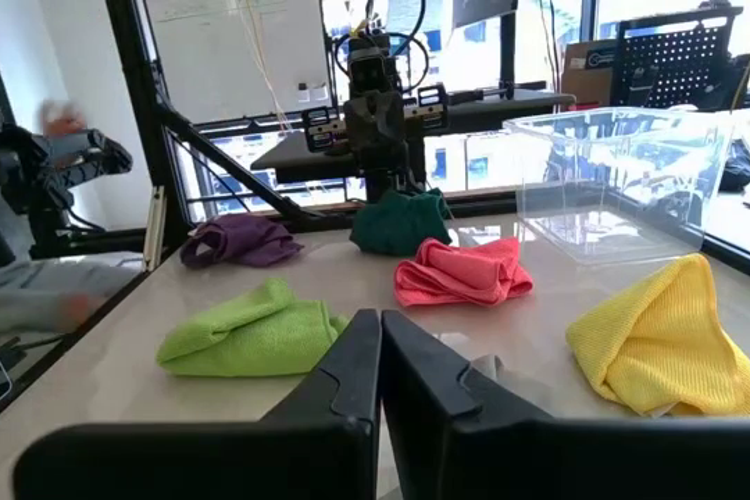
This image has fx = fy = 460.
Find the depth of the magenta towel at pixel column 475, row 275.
45 centimeters.

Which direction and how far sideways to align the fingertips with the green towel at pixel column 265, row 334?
8 centimeters to the left.

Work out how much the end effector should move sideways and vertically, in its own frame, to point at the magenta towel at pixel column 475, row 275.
12 centimeters to the right, 12 centimeters down.

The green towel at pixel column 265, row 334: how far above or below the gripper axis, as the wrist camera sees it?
15 centimeters down.

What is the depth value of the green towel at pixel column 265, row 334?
39 centimeters.

